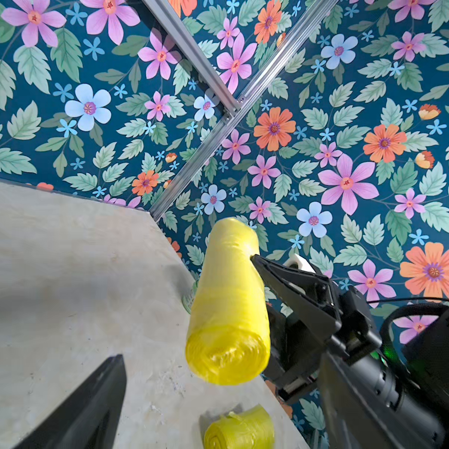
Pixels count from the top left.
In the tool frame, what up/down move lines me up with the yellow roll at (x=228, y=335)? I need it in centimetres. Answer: Down by 2.6 centimetres.
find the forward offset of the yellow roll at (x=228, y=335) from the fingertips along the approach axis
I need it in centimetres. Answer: Approximately 3.7 centimetres.
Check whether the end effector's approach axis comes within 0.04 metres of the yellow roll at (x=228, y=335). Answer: yes
